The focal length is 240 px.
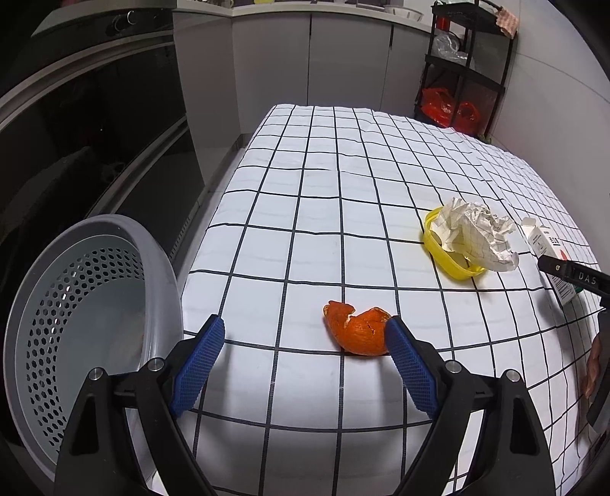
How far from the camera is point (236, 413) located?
103mm

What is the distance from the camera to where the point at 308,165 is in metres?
0.25

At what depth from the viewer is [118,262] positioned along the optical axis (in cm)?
20.5

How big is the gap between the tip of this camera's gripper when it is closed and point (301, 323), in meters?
0.01

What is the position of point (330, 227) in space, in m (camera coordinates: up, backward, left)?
(0.023, -0.192, -0.020)

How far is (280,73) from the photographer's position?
2.753 ft

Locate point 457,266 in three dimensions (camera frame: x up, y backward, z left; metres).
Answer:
(-0.009, -0.154, -0.118)

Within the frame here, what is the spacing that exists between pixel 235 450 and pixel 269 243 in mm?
146

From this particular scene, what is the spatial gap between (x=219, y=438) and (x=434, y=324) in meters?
0.15

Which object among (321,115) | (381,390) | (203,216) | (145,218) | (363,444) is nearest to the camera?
(363,444)

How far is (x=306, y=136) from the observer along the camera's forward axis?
0.31 metres

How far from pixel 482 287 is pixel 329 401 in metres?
0.16

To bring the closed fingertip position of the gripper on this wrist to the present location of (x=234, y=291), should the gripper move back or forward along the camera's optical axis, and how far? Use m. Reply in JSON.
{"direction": "forward", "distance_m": 0.021}

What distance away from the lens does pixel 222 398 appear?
108 mm

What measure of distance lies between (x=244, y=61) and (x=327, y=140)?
0.94 m

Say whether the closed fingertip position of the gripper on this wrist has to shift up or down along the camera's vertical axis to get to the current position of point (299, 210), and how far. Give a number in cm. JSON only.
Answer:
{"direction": "up", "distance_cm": 7.4}

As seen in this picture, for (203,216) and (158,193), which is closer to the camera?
(158,193)

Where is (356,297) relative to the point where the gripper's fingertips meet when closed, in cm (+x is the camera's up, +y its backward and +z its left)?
(0.6, -2.3, -3.5)

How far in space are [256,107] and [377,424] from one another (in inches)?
49.18

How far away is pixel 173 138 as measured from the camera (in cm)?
52.8

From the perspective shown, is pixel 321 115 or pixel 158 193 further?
pixel 158 193

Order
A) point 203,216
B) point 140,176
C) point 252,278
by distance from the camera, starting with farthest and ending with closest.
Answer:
point 203,216 > point 140,176 > point 252,278

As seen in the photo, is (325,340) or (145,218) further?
(145,218)

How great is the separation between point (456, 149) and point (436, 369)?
1.373 ft

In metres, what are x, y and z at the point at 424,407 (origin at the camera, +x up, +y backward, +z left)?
(-0.054, -0.062, -0.042)

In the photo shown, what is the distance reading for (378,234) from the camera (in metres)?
0.19

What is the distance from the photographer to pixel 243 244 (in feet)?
0.58
